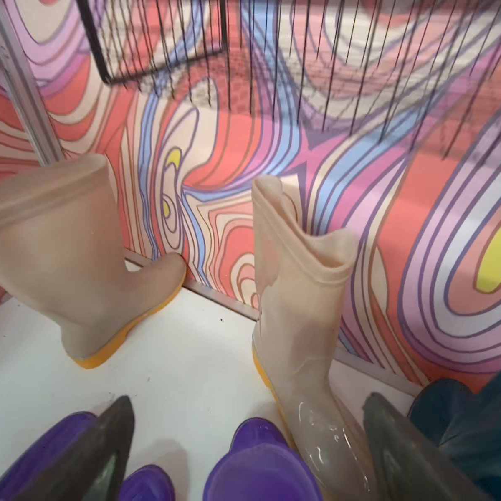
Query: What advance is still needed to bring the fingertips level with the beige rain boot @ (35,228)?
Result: 21.0 cm
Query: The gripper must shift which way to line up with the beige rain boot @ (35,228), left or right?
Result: left
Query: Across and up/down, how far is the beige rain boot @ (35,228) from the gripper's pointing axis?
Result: 23.0 cm left and 2.5 cm down
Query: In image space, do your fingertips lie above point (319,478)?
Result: yes
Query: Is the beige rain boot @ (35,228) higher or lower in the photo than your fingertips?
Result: higher
